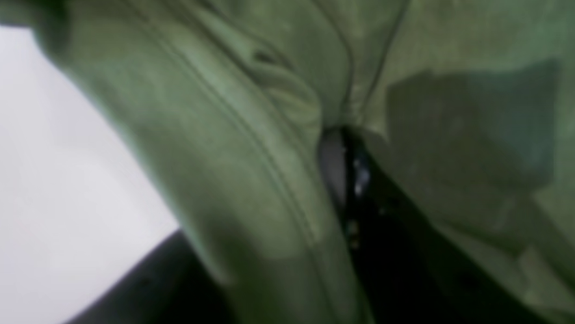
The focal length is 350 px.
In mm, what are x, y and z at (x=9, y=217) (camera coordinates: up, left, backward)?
(-20, 100, -133)

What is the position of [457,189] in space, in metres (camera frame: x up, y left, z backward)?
(-0.009, -0.057, -0.115)

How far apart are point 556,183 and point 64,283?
0.181m

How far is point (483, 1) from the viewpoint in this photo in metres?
0.102

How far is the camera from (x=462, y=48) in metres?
0.106

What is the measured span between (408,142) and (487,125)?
25 mm

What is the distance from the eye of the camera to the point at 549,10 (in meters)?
0.099

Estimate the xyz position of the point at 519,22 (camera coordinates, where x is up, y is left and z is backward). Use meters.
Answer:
(0.042, -0.070, -0.102)

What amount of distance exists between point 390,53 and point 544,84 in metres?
0.048

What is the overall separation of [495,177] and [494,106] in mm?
23

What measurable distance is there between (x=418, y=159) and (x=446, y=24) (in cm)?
4.3

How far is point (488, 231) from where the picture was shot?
117mm

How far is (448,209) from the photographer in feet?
0.381

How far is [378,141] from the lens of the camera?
115 millimetres

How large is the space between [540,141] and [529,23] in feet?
0.120

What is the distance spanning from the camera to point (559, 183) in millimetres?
109

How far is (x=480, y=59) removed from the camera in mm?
106

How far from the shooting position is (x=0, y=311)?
5.94 inches
